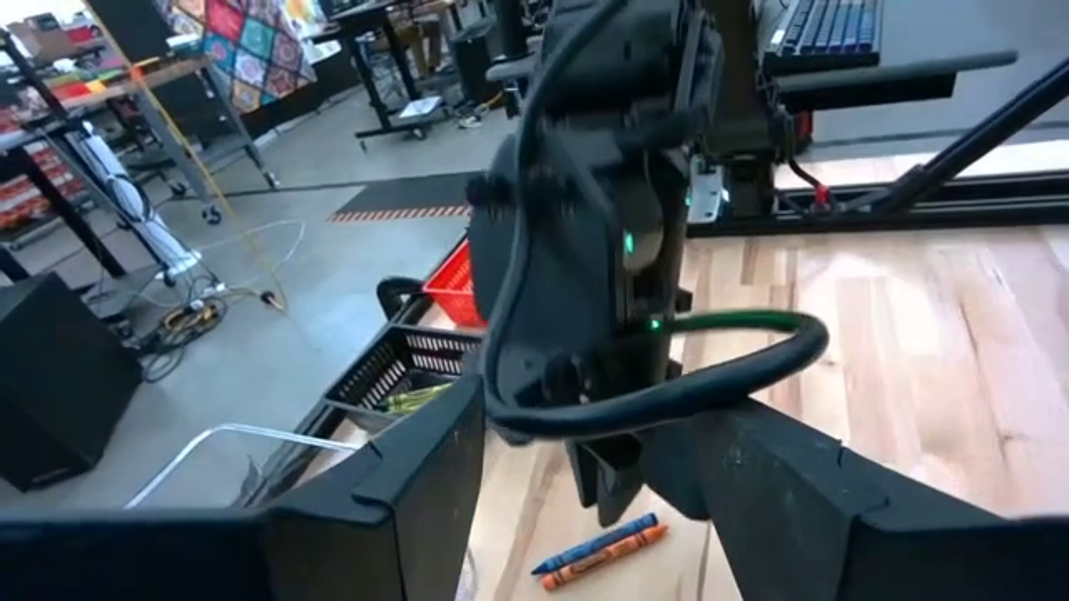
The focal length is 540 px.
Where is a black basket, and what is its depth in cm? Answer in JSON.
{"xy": [413, 358], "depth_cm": 56.5}
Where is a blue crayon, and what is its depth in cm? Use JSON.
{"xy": [585, 550], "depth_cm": 36.2}
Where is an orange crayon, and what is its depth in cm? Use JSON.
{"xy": [647, 536], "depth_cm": 36.1}
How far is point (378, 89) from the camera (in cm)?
446.8
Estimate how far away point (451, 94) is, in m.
4.617
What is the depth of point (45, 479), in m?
1.917
